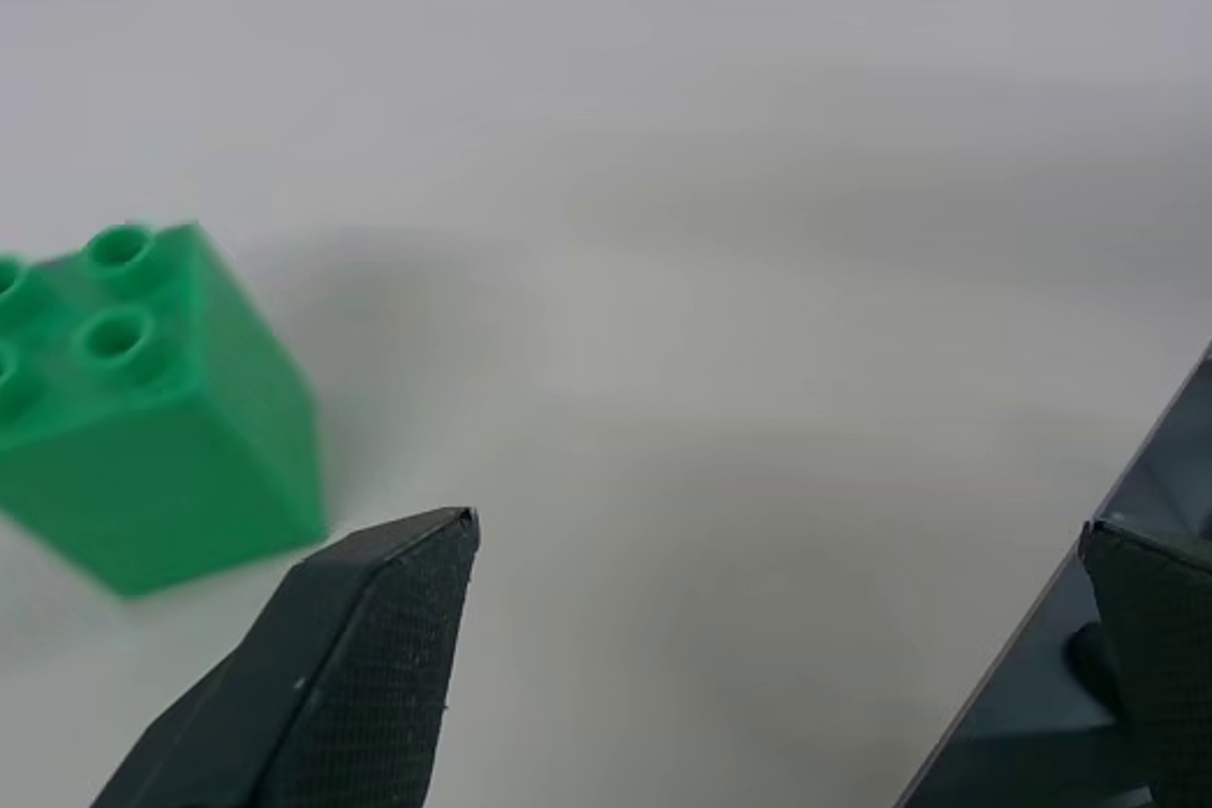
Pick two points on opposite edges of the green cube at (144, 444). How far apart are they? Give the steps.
True size ≈ 5.3 cm
Edge pixels: (93, 236), (179, 582)
Apparent size = √((179 - 93)² + (582 - 236)²) = 357 px
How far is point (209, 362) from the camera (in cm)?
12.3
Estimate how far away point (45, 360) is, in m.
0.12
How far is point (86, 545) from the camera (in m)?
0.13
